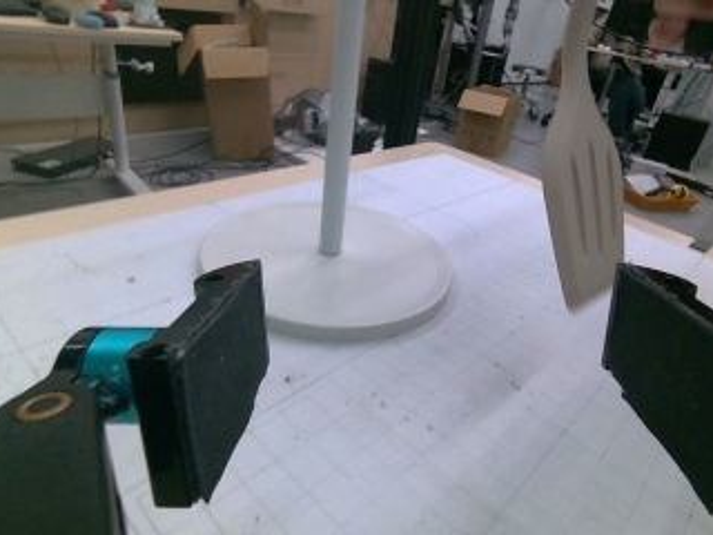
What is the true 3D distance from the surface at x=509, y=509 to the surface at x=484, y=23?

That's roughly 3.74 m.

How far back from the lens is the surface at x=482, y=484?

Depth: 0.24 m.

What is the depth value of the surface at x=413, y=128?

That's 1.53 m.

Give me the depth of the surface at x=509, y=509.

0.23 m.

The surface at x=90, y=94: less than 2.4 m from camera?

yes

